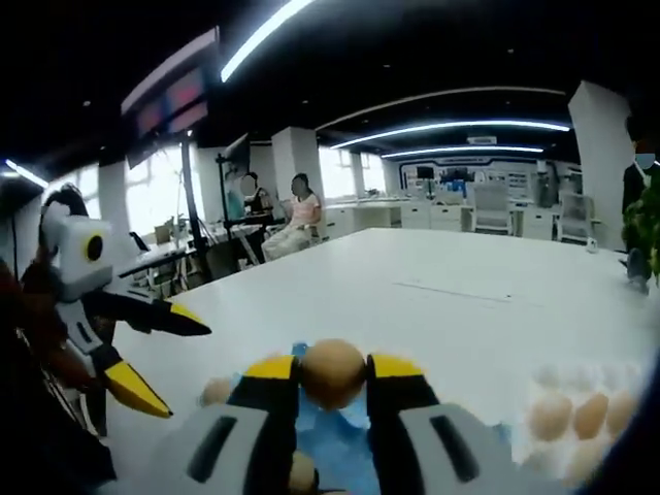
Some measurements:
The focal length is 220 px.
please estimate depth for the egg at (x=331, y=372)
In camera coordinates, the egg at (x=331, y=372) has a depth of 0.3 feet.
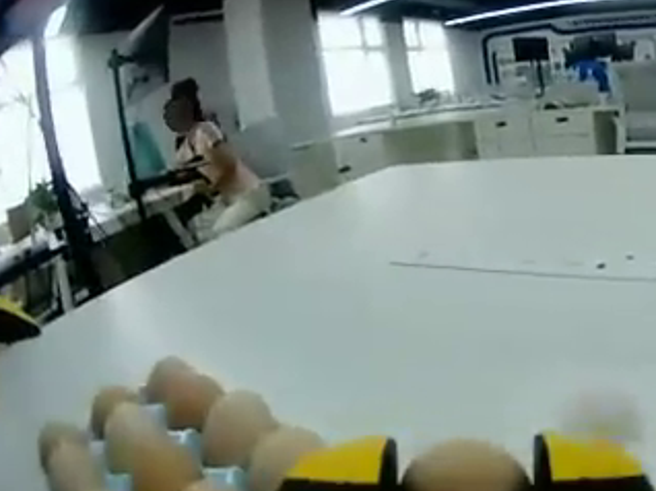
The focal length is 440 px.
please estimate depth for the spot at (x=492, y=426)
In camera coordinates, the spot at (x=492, y=426) has a depth of 0.7 feet.
